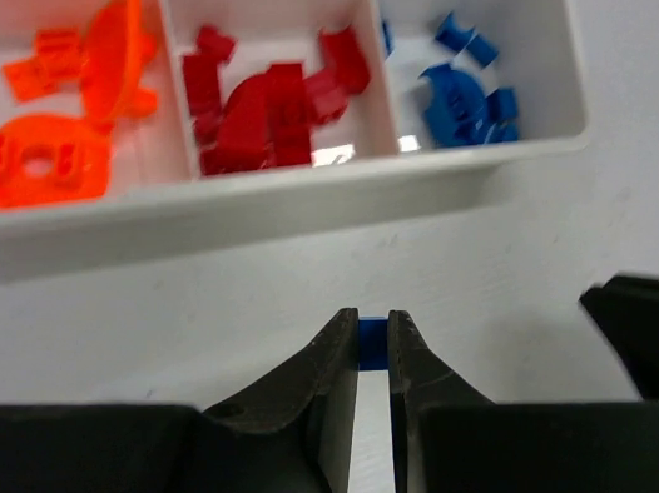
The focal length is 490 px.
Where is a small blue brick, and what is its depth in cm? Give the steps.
Location: (372, 325)
Opposite edges: (372, 317), (372, 369)
Apparent size = 369 - 317 = 52 px
Real size ≈ 1.5 cm
Depth = focal length · real size / apparent size = 490 · 1.5 / 52 = 14.1 cm
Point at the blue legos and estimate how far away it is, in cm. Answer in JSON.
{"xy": [465, 91], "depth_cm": 24.9}
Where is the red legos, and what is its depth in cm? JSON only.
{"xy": [266, 104], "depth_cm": 21.1}
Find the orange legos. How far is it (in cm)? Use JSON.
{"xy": [65, 135], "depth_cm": 20.2}
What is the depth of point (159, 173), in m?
0.222
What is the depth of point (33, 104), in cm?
20.8
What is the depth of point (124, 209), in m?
0.165
